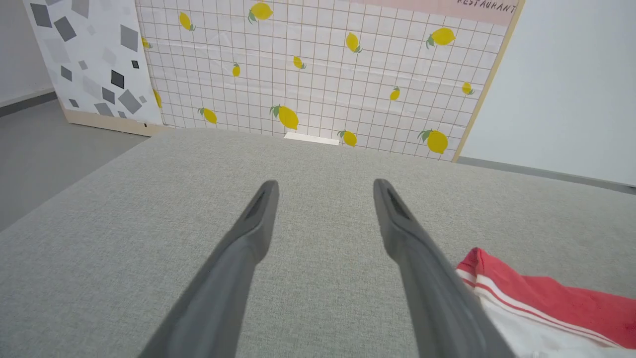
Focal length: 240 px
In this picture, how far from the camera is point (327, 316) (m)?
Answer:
Around 0.193 m.
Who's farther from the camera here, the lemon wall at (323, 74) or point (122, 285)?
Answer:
My answer is the lemon wall at (323, 74).
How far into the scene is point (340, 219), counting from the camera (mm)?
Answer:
The camera is 280 mm from point (340, 219).
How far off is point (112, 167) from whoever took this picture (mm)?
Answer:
It's 347 mm away.
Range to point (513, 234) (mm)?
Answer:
Estimated at 286 mm.
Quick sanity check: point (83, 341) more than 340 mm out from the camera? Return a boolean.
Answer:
false
